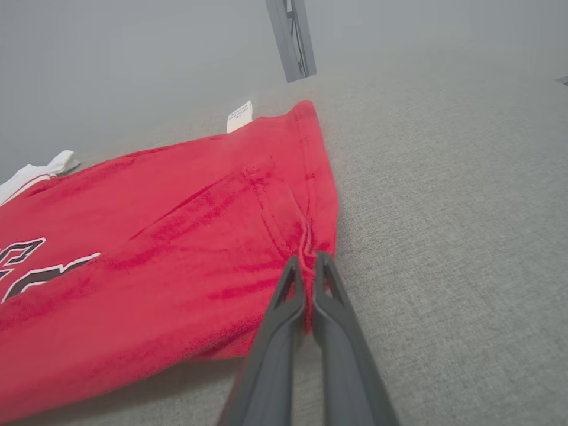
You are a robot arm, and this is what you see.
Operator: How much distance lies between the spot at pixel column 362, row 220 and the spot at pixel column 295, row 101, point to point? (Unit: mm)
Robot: 185 mm
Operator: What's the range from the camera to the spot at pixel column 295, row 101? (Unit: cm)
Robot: 30 cm
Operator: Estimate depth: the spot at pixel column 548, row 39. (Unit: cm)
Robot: 66 cm
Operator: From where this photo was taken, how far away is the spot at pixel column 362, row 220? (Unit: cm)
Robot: 17 cm
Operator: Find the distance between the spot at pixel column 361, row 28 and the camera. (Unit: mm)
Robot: 581 mm
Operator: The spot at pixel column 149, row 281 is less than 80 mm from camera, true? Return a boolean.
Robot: False
